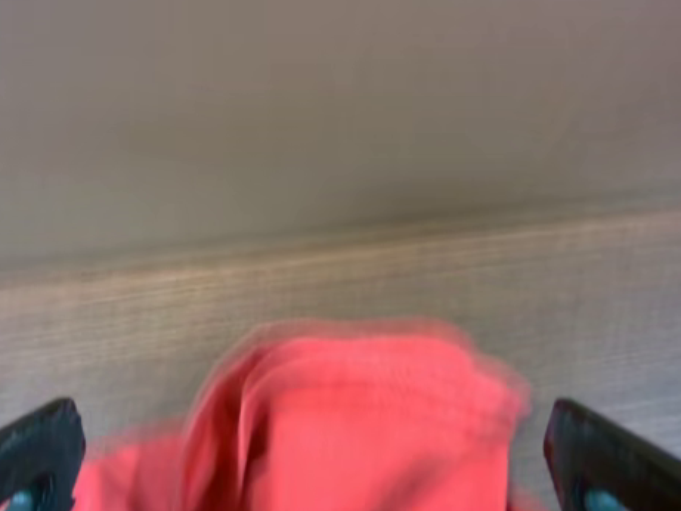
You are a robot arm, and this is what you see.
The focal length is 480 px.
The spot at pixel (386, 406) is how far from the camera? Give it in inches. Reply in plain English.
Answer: Seen from the camera, the spot at pixel (386, 406) lies at a depth of 6.2 inches.
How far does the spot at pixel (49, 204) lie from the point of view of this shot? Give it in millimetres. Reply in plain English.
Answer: The camera is separated from the spot at pixel (49, 204) by 167 millimetres.
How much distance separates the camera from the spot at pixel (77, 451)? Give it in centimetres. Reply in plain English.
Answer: The spot at pixel (77, 451) lies at roughly 9.2 centimetres from the camera.
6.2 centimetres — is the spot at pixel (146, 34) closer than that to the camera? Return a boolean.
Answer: False
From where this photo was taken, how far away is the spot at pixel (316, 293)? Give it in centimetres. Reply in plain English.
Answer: The depth of the spot at pixel (316, 293) is 20.0 centimetres.
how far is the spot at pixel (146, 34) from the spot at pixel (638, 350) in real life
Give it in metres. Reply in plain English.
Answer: The Euclidean distance from the spot at pixel (638, 350) to the spot at pixel (146, 34) measures 0.207 metres.
